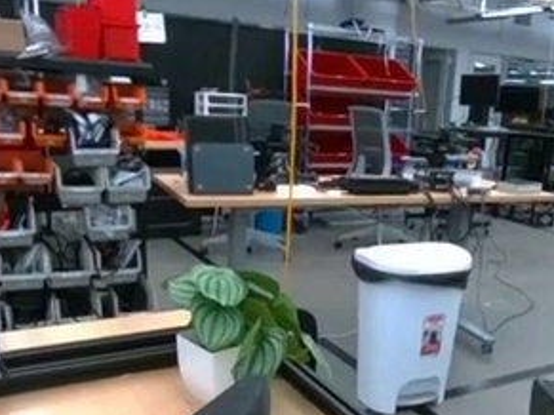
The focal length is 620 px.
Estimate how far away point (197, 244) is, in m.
4.758
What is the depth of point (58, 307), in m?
2.244
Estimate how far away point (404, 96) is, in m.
5.721
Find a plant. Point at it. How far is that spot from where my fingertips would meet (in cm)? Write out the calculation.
Where the fingertips would meet: at (408, 404), depth ~ 10.9 cm
Plant: at (244, 315), depth ~ 60.4 cm
Forward = object depth - fingertip depth = 60.4 - 10.9 = 49.5 cm
Right of the fingertips ~ -11.1 cm
Down from the fingertips ~ -0.3 cm
Straight-line distance = sqrt(forward**2 + right**2 + down**2) = sqrt(49.5**2 + (-11.1)**2 + (-0.3)**2) = 50.7 cm
